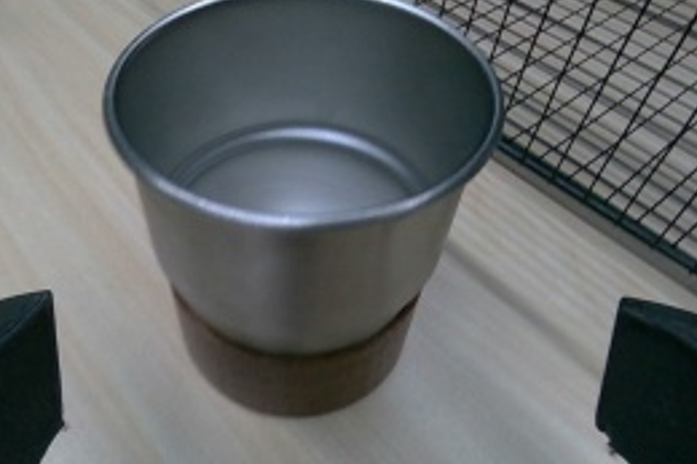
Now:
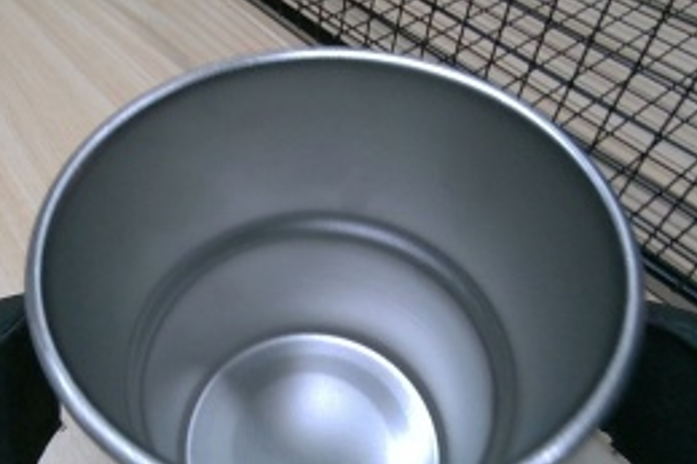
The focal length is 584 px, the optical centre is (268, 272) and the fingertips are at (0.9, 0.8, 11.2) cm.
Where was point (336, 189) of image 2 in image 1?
[311, 100]
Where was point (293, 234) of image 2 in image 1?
[279, 140]
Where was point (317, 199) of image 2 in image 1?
[297, 109]
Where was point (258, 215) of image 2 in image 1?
[253, 121]
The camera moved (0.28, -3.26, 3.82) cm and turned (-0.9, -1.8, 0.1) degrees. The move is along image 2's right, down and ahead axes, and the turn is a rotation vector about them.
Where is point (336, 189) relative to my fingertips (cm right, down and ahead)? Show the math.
In image 1: (311, 100)
Lens distortion: small
Without the rotation = (311, 100) rotated by (0.9, 1.8, -0.1) degrees = (329, 89)
Disparity in y = 89 − 189 = -100 px
Pixels from centre = 89 − 272 = -183 px
Depth = (focal length × move down − pixels from centre × move ahead) / disparity = (584 × (-3.26) − (-183) × 3.82) / (-100) = (-1903.84 − (-699.06)) / (-100) = -1204.78 / (-100) = 12.0 cm
Right of the camera = (x − centre x) × depth / focal length = (336 − 268) × 12.0 / 584 = 1.4 cm
Down from the camera = (y − centre y) × depth / focal length = (189 − 272) × 12.0 / 584 = -1.7 cm
Offset = (right, down, depth) − fingertips = (1.4, -1.7, 12.0) − (0.9, 0.8, 11.2) = (0.5, -2.5, 0.8) cm
Would the fingertips close on that exact spot? no
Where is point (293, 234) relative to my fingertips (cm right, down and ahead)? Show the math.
In image 1: (279, 140)
Lens distortion: small
Without the rotation = (279, 140) rotated by (0.9, 1.8, -0.1) degrees = (297, 130)
Disparity in y = 130 − 234 = -104 px
Pixels from centre = 130 − 272 = -142 px
Depth = (focal length × move down − pixels from centre × move ahead) / disparity = (584 × (-3.26) − (-142) × 3.82) / (-104) = (-1903.84 − (-542.44)) / (-104) = -1361.4 / (-104) = 13.1 cm
Right of the camera = (x − centre x) × depth / focal length = (293 − 268) × 13.1 / 584 = 0.6 cm
Down from the camera = (y − centre y) × depth / focal length = (234 − 272) × 13.1 / 584 = -0.9 cm
Offset = (right, down, depth) − fingertips = (0.6, -0.9, 13.1) − (0.9, 0.8, 11.2) = (-0.3, -1.7, 1.9) cm
Would the fingertips close on that exact spot? no
